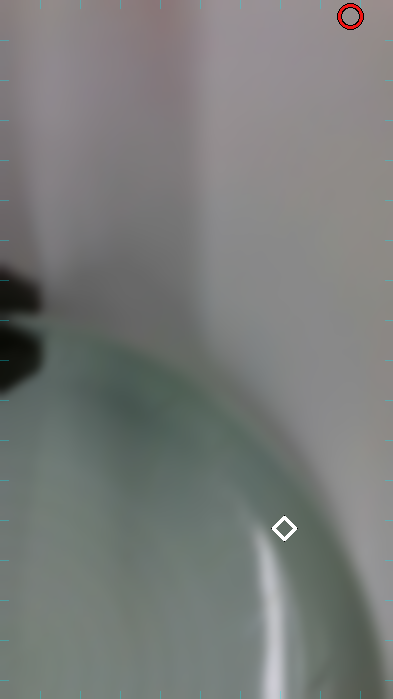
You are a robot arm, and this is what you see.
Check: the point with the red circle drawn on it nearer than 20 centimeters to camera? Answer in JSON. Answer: {"value": true}
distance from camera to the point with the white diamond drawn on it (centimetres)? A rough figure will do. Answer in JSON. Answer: {"value_cm": 11}
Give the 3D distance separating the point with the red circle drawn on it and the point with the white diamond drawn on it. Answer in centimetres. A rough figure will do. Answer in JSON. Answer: {"value_cm": 11}
